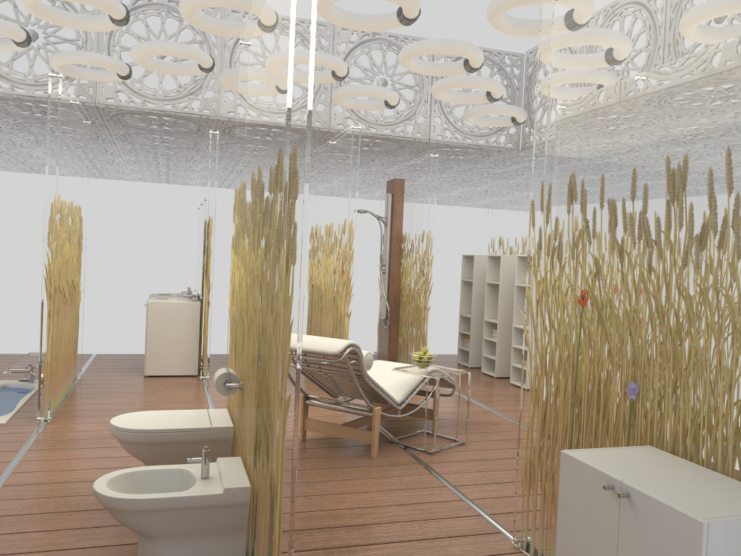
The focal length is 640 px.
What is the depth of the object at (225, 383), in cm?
314.0
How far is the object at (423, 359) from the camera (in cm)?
471.0
